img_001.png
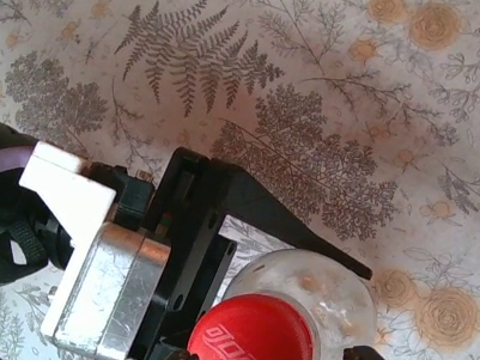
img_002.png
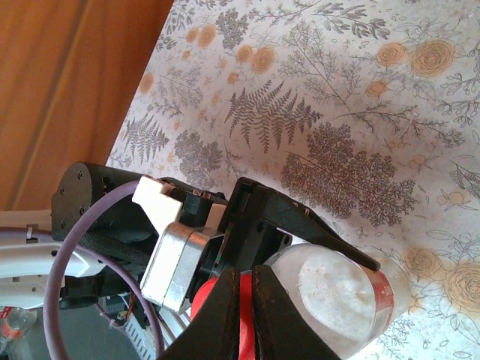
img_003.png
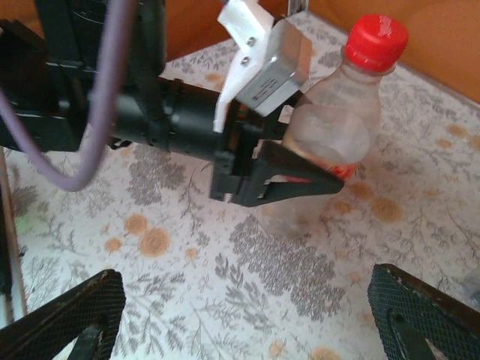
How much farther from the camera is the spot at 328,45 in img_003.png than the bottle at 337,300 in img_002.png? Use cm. 44.2 cm
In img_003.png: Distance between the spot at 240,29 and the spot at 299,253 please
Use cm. about 26.4 cm
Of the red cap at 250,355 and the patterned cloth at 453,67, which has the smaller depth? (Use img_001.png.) the red cap
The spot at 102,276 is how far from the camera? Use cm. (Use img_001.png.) about 14.5 cm
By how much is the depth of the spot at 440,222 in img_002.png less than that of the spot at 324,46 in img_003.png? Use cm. 35.2 cm
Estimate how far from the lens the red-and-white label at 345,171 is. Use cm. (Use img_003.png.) about 22.1 cm
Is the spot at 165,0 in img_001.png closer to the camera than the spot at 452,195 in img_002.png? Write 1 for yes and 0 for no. 0
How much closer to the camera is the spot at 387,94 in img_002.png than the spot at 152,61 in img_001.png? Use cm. 11.1 cm
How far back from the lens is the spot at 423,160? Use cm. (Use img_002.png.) about 28.4 cm
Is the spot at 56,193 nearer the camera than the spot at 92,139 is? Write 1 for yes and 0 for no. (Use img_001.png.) 1
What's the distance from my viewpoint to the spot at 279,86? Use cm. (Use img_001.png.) about 38.6 cm
